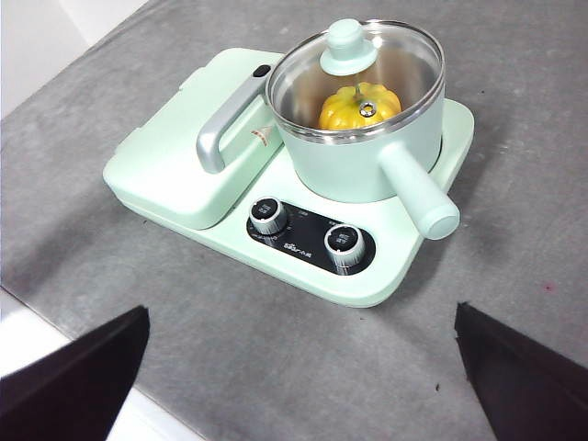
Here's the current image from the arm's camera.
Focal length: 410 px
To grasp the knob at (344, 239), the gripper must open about 0.032 meters.
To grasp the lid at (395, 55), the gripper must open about 0.104 meters.
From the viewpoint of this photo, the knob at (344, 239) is 0.354 meters away.
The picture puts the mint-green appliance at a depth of 0.415 meters.
